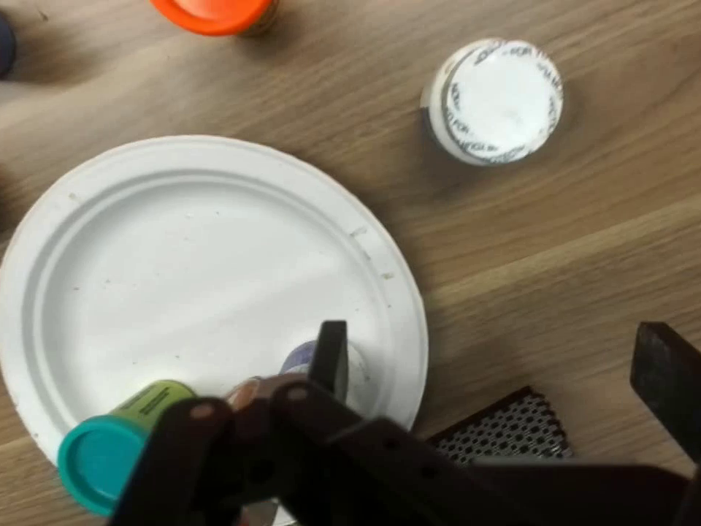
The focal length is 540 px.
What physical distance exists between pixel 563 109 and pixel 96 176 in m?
0.223

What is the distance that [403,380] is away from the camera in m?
0.281

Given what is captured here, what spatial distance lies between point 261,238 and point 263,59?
87 mm

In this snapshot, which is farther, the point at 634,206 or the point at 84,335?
the point at 84,335

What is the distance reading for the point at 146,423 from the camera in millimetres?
258

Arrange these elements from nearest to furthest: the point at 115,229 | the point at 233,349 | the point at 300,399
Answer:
1. the point at 300,399
2. the point at 115,229
3. the point at 233,349

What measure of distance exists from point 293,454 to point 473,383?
0.203 metres

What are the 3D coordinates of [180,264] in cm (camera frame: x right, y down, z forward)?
(-8.8, 0.1, 28.6)

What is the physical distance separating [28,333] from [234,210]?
123 millimetres

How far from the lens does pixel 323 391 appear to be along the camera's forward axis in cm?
11.6

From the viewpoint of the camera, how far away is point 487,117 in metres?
0.179

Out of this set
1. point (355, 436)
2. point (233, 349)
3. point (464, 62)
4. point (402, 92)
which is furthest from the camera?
point (233, 349)

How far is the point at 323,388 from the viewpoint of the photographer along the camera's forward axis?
0.408 ft

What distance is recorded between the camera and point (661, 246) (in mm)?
271

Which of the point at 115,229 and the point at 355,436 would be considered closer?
the point at 355,436

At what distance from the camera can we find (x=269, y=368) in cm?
30.2

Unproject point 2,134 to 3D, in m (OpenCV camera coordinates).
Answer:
(-0.168, -0.062, 0.275)

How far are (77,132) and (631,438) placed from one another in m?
0.343

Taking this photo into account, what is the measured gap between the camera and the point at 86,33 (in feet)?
0.854

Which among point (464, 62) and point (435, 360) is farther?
point (435, 360)

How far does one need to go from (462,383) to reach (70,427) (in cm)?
21.7

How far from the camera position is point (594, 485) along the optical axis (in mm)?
87

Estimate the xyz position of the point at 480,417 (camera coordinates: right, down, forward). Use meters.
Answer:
(0.072, 0.086, 0.292)
